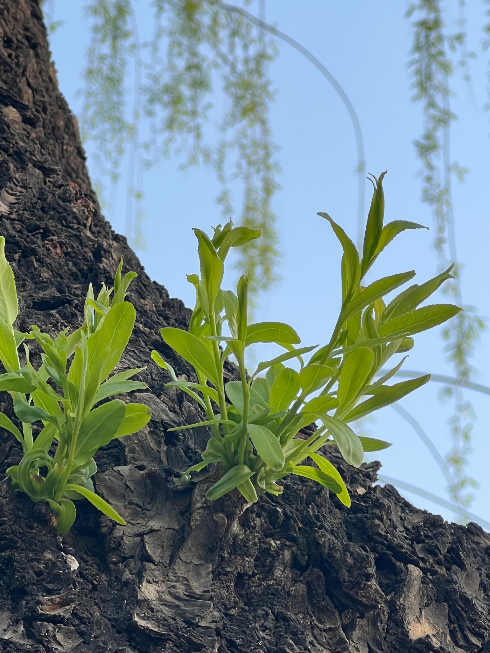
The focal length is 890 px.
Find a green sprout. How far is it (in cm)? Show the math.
Location: (316, 384)
Edges: (183, 481), (420, 225)
Span in pixels = sqrt((420 - 183)^2 + (481 - 225)^2) = 349 px
Actual span: about 16.7 cm
Depth = focal length * actual span / span in pixels = 890 * 16.7 / 349 = 42.6 cm
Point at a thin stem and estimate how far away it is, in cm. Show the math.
Location: (245, 411)
Edges: (241, 464), (242, 356)
Span in pixels = sqrt((242 - 241)^2 + (464 - 356)^2) = 108 px
Actual span: about 5.0 cm
Depth = focal length * actual span / span in pixels = 890 * 5.0 / 108 = 41.2 cm
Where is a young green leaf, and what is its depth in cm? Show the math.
Location: (374, 223)
Edges: (362, 275), (381, 172)
Span in pixels = sqrt((381 - 362)^2 + (275 - 172)^2) = 105 px
Actual span: about 4.9 cm
Depth = focal length * actual span / span in pixels = 890 * 4.9 / 105 = 41.5 cm
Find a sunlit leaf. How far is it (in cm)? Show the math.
Location: (386, 397)
Edges: (343, 418), (430, 375)
Span in pixels = sqrt((430 - 343)^2 + (418 - 375)^2) = 97 px
Actual span: about 4.7 cm
Depth = focal length * actual span / span in pixels = 890 * 4.7 / 97 = 43.1 cm
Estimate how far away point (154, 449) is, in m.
0.465
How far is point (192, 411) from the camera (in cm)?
49.9
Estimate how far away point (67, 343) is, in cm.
42.8
